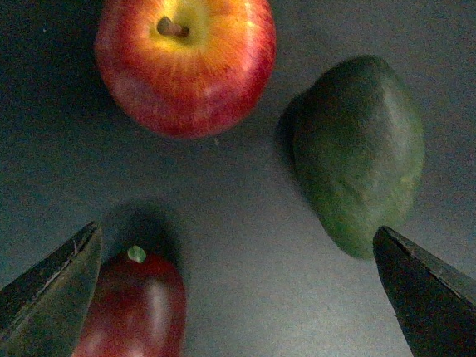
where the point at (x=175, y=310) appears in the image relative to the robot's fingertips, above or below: below
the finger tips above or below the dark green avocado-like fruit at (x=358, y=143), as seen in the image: below
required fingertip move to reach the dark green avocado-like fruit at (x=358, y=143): 0.054 meters right, 0.007 meters up, 0.049 meters forward
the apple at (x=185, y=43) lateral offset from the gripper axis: 0.017 meters left
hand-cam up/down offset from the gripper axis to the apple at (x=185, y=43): 0.047 meters up
